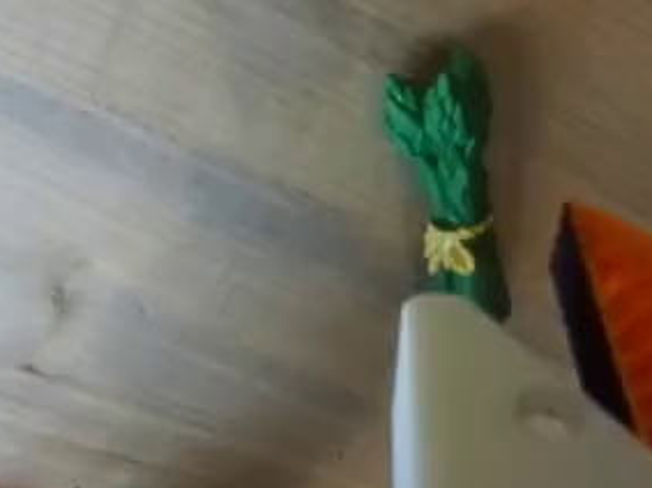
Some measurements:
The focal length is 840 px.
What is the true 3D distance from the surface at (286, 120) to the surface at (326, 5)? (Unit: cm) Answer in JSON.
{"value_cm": 3.7}
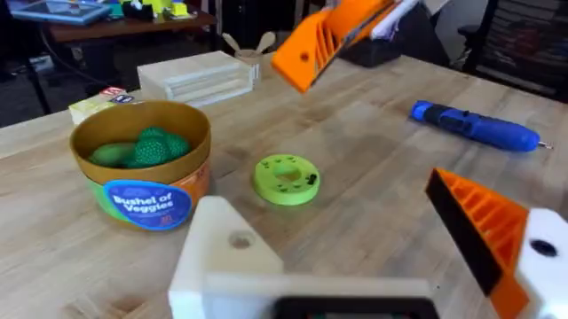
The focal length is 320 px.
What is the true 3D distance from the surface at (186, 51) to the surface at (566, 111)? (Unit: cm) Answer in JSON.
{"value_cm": 277.9}
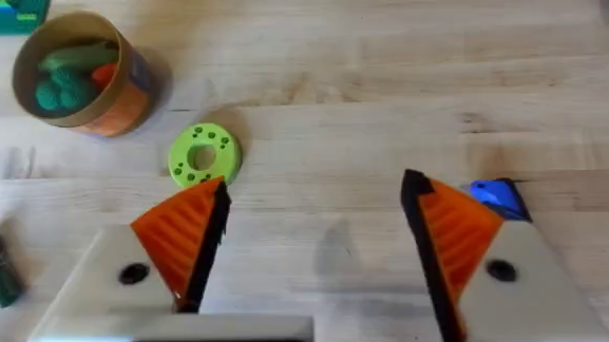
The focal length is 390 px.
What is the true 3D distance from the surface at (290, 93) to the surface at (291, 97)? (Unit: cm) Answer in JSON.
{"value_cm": 0.6}
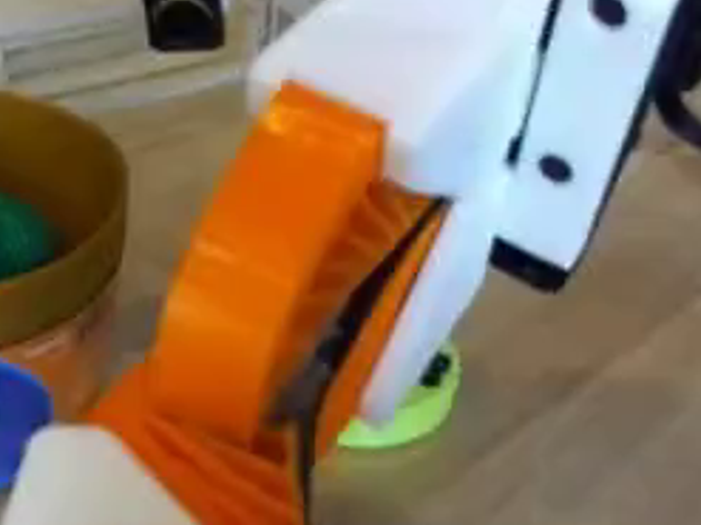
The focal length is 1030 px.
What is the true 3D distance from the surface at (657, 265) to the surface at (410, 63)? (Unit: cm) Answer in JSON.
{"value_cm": 42.4}
